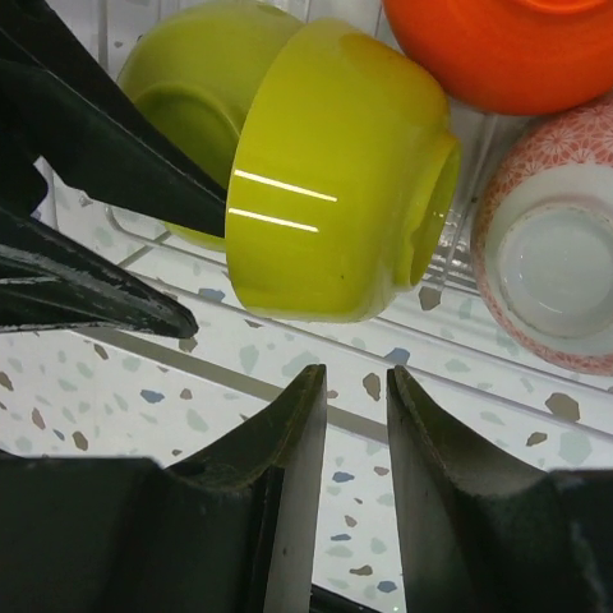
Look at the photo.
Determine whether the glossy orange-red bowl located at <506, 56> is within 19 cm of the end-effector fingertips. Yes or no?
yes

